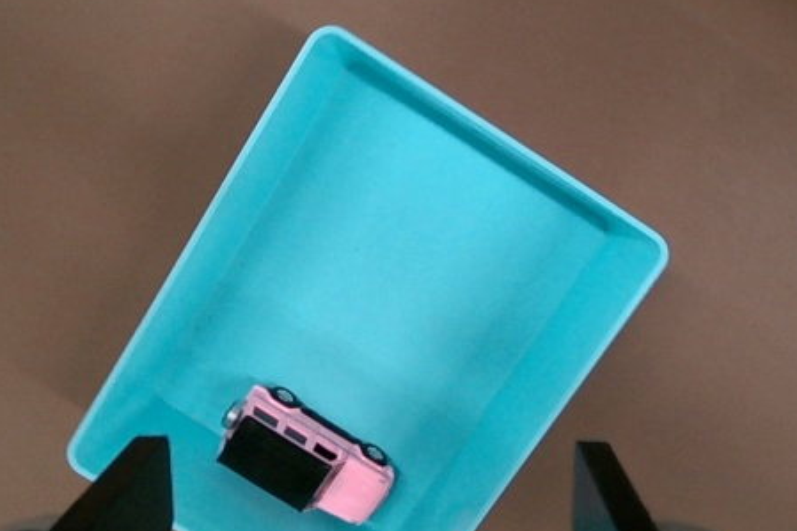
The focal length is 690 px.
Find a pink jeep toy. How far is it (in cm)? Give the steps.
Pixel: (306, 460)
Endpoints: (227, 410), (381, 503)
Apparent span = √((381 − 227)² + (503 − 410)²) = 180 px
Actual span ≈ 12.7 cm
Distance from the camera = focal length × actual span / apparent span = 690 × 12.7 / 180 = 48.7 cm
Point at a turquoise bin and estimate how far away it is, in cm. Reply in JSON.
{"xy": [389, 263], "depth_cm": 48.8}
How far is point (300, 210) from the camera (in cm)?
48.4
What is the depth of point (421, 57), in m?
0.471
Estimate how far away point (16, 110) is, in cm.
48.4
